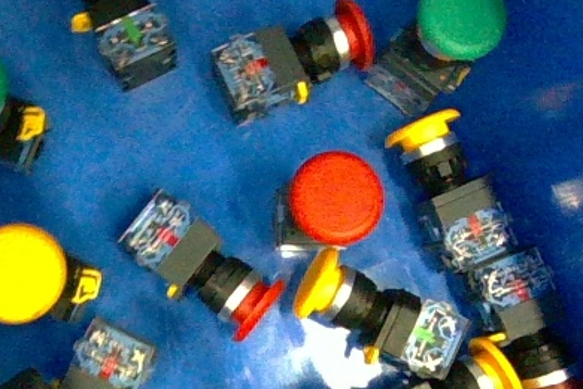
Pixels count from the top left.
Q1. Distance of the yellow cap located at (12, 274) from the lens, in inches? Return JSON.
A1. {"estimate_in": 9}

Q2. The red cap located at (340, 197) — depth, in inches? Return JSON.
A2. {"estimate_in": 9}

